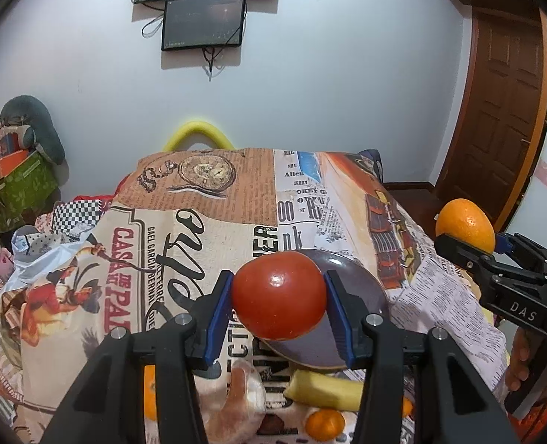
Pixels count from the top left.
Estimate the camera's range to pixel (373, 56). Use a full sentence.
The depth of pixel (373, 56) is 105.4 centimeters.

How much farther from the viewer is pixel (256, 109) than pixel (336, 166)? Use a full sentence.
From the viewpoint, pixel (256, 109) is farther than pixel (336, 166) by approximately 60.2 centimeters.

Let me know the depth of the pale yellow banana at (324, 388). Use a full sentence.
Measured from the camera, the pale yellow banana at (324, 388) is 17.4 centimeters away.

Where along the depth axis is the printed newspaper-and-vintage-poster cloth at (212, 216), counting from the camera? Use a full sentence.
From the look of it, the printed newspaper-and-vintage-poster cloth at (212, 216) is 40.0 centimeters from the camera.

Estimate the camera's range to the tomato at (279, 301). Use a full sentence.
From the look of it, the tomato at (279, 301) is 9.6 centimeters from the camera.

